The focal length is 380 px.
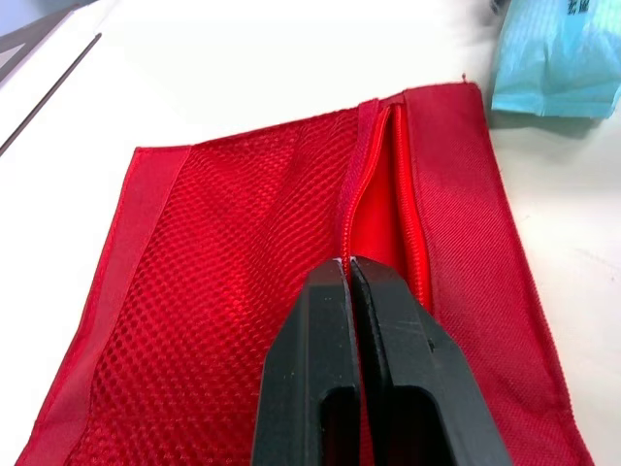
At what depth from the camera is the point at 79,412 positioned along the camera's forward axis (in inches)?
5.09

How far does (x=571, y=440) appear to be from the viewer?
0.086 m

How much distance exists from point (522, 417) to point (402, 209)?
0.066 m

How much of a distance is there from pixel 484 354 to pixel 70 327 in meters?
0.175

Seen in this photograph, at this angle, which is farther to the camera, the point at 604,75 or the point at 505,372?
the point at 604,75

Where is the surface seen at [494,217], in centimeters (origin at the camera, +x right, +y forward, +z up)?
(5.8, 12.1, 0.5)

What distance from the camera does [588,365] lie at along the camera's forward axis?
0.316 ft

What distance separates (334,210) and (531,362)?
2.82 inches

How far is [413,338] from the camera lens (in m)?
0.065

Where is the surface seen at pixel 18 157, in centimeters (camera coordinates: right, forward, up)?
(-26.3, 33.4, 6.8)

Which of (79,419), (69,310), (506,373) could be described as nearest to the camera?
(506,373)

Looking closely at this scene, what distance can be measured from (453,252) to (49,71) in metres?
0.421

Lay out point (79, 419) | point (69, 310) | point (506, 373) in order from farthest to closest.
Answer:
point (69, 310) → point (79, 419) → point (506, 373)

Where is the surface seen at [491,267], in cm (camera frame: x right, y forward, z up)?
(5.3, 11.1, -1.0)

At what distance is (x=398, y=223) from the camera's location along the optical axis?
0.410 ft

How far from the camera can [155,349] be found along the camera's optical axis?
131mm

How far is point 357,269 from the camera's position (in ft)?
0.298

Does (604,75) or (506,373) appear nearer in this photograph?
(506,373)

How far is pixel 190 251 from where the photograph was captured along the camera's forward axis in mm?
155

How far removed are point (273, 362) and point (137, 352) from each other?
92 mm

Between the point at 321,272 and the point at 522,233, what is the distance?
0.076 meters

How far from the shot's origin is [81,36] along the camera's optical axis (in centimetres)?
39.6

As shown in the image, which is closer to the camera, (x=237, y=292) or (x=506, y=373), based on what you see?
(x=506, y=373)
